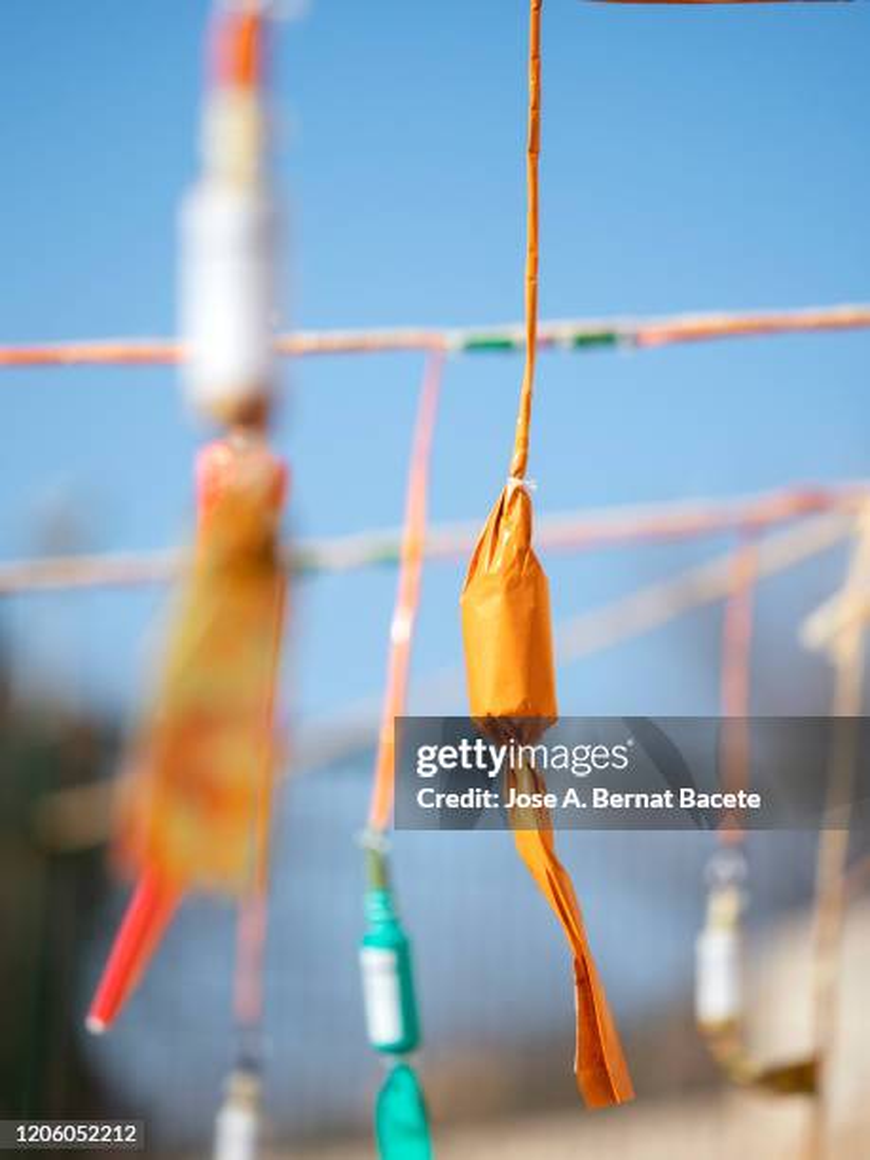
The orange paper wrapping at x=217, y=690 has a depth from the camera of 80.7 cm.
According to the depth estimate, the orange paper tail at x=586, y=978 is 86.3 cm from the camera.
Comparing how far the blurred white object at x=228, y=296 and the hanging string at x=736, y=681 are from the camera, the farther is the hanging string.
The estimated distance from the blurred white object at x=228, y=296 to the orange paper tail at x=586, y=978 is 24.7 cm.
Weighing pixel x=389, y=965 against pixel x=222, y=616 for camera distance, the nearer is pixel x=222, y=616.
